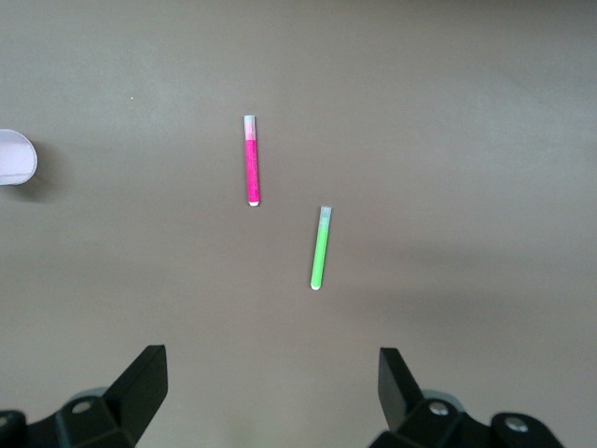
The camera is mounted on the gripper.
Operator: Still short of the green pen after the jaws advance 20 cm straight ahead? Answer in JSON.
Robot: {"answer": true}
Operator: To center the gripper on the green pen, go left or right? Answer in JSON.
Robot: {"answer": "right"}
